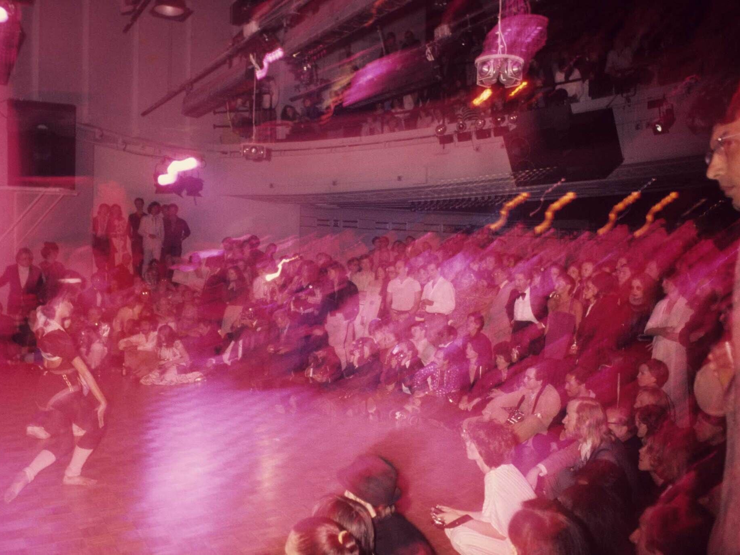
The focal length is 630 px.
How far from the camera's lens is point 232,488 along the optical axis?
4.43 metres

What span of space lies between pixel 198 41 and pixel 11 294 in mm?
6309

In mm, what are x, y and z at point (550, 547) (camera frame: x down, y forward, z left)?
(986, 2311, -658)

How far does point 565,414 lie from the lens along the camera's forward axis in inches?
194

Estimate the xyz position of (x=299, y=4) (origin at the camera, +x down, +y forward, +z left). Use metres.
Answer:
(-2.78, 6.40, 0.72)

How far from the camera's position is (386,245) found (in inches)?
348

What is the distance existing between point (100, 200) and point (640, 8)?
865 cm

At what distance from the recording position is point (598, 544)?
2739 millimetres

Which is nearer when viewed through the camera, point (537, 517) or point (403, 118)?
point (537, 517)

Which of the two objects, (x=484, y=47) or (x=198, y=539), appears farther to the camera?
(x=484, y=47)

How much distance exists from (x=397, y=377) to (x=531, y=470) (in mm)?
2593

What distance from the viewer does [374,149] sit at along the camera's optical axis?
36.0 ft

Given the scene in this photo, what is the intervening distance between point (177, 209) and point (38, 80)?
3007 millimetres

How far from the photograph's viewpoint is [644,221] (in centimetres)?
946

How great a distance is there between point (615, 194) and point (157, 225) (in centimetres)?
768

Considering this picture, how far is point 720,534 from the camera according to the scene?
107 centimetres

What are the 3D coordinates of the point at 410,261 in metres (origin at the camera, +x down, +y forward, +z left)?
(-0.20, 8.01, -0.51)

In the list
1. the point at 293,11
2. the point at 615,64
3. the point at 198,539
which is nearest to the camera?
the point at 198,539

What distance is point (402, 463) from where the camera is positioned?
16.5ft

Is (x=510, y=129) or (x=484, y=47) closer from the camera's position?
(x=484, y=47)

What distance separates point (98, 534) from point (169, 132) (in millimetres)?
9745

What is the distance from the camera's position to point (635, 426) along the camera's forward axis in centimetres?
394

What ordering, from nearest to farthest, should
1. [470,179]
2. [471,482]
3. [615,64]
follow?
[471,482]
[615,64]
[470,179]
